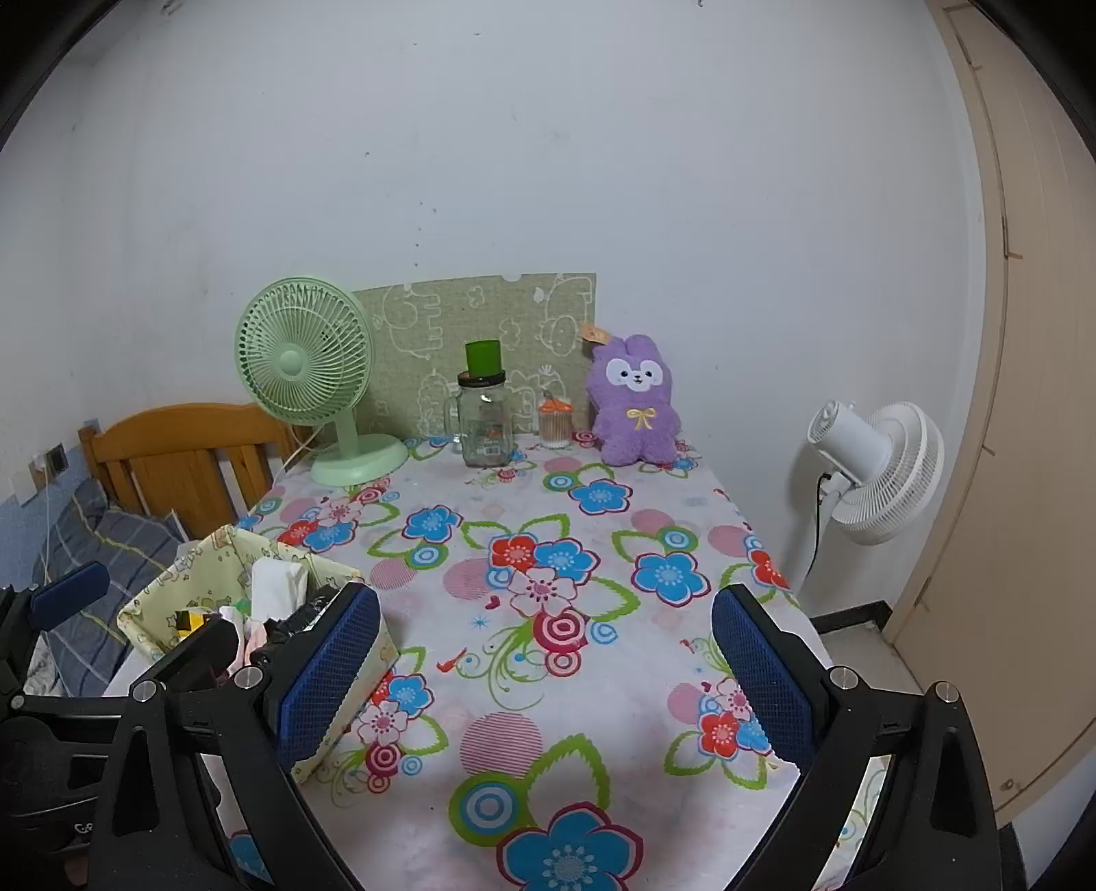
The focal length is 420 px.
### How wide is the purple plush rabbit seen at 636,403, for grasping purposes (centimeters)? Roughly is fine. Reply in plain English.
A gripper closing on the purple plush rabbit seen at 636,403 needs an opening of about 12cm.

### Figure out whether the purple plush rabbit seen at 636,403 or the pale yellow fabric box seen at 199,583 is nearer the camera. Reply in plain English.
Between the pale yellow fabric box seen at 199,583 and the purple plush rabbit seen at 636,403, the one more in the foreground is the pale yellow fabric box.

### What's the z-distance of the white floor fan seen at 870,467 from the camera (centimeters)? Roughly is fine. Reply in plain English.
The white floor fan seen at 870,467 has a depth from the camera of 59cm.

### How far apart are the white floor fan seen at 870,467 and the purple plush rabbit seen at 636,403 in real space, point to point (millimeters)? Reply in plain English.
A string stretched from the white floor fan seen at 870,467 to the purple plush rabbit seen at 636,403 would measure 457mm.

